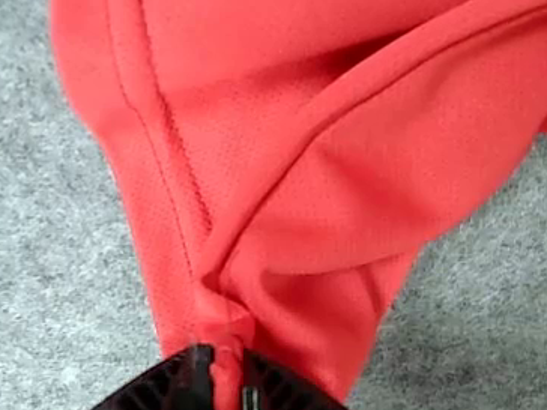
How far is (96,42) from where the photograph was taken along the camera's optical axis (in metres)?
0.149

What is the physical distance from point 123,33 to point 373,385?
11.7 centimetres

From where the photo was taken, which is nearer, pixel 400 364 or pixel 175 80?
pixel 175 80

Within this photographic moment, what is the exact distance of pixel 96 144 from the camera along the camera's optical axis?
0.168 meters

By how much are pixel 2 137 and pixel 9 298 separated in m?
0.045

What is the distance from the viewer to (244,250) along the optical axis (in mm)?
155

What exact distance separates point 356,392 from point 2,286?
104 mm

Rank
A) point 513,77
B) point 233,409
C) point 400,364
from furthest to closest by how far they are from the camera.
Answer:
point 400,364
point 513,77
point 233,409

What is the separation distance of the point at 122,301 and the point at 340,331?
61 millimetres

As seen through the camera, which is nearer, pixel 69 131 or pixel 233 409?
pixel 233 409

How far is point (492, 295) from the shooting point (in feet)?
0.608

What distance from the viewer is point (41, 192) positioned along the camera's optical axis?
172 millimetres

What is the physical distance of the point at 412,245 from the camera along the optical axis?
0.160m

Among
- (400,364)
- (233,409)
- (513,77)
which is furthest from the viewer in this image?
(400,364)

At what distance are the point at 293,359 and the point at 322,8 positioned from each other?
0.078m

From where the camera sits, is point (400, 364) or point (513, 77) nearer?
point (513, 77)

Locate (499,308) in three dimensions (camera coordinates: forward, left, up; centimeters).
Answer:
(18.7, -6.1, -2.8)

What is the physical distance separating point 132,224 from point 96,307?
0.121ft

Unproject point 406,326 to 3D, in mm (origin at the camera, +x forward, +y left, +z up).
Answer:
(188, -37, -34)

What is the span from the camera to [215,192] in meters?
0.156

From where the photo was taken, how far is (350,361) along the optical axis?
0.165 meters

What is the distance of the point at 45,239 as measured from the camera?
0.176m

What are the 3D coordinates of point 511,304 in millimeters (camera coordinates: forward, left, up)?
(186, -65, -27)
